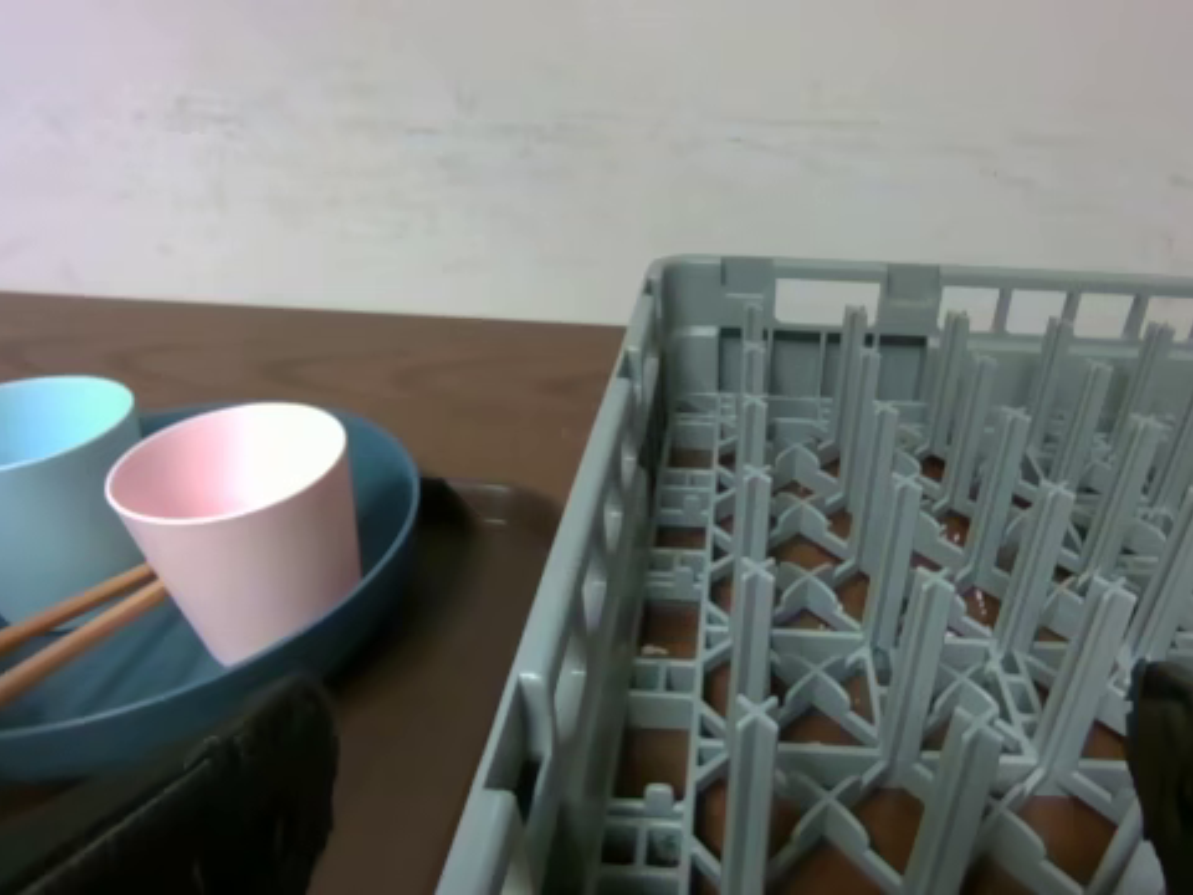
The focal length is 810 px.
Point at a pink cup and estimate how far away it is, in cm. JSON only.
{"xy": [259, 538], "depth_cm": 26.1}
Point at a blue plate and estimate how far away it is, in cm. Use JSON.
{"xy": [60, 734], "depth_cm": 23.3}
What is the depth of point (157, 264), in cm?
61.7
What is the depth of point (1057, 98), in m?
0.508
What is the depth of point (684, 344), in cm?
45.1
